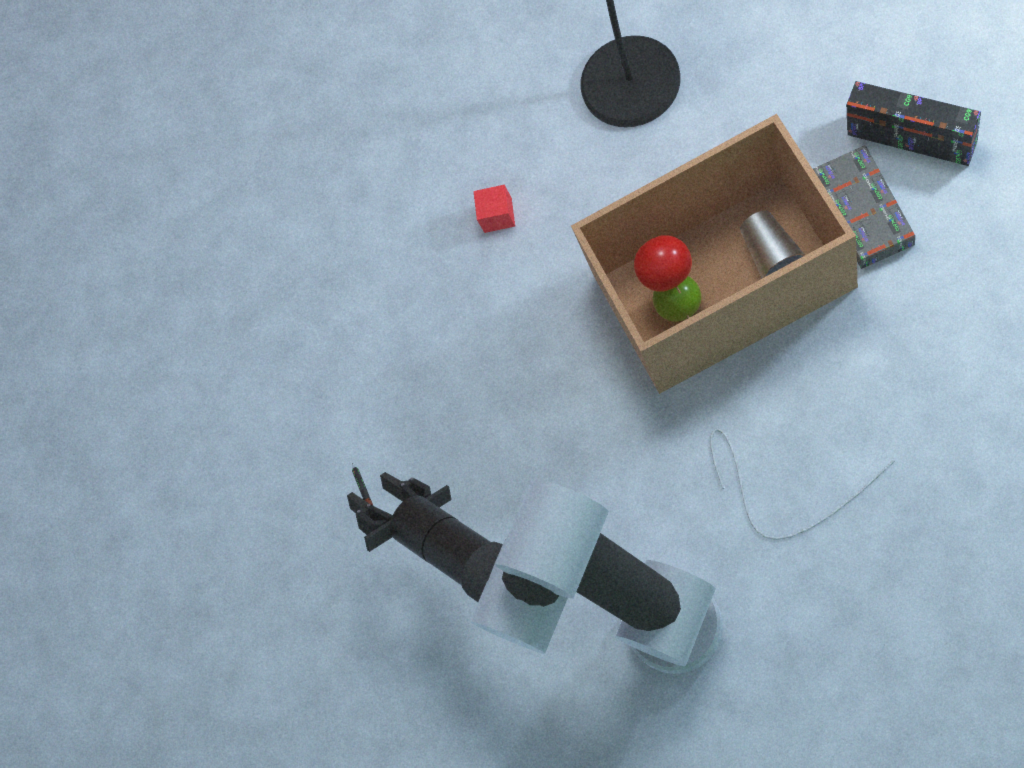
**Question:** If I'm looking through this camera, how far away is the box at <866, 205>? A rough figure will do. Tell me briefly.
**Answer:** Approximately 7 feet.

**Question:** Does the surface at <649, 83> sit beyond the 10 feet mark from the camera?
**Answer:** No

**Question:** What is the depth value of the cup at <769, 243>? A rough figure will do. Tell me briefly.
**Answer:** Maybe 7 feet.

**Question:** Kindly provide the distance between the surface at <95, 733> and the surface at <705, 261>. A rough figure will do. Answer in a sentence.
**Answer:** That's roughly 3 feet.

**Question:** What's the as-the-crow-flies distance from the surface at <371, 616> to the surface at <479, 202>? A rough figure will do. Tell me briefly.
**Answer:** Around 2 feet.

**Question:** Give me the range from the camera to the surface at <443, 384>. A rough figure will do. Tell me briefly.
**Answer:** About 7 feet.

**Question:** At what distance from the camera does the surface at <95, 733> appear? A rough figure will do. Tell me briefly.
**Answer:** Approximately 7 feet.

